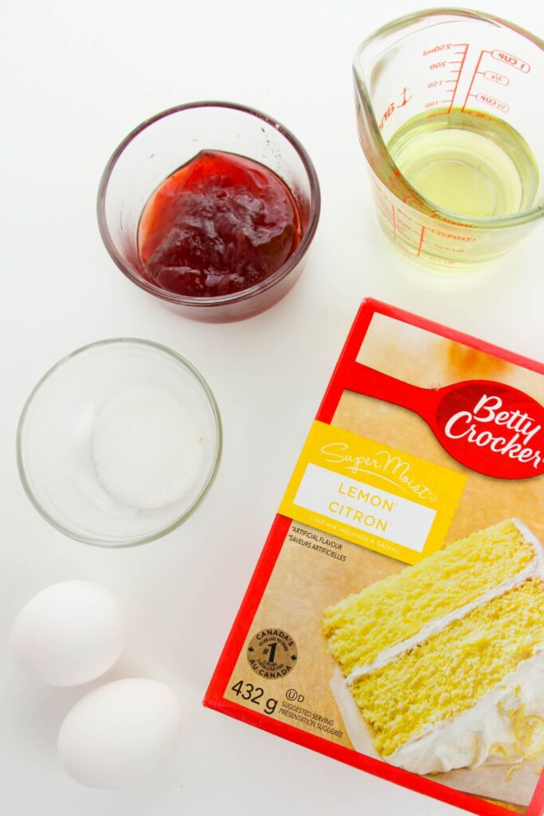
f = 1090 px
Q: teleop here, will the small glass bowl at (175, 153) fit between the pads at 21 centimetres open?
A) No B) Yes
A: B
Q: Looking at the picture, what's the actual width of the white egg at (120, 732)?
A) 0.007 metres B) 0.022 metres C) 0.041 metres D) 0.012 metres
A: C
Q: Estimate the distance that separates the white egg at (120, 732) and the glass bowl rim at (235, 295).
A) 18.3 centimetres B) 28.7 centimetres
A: A
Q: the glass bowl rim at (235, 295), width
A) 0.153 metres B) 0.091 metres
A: B
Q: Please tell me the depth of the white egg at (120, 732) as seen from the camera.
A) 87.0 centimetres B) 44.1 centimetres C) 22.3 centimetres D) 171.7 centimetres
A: B
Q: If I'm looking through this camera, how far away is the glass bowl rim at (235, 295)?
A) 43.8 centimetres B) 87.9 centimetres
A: A
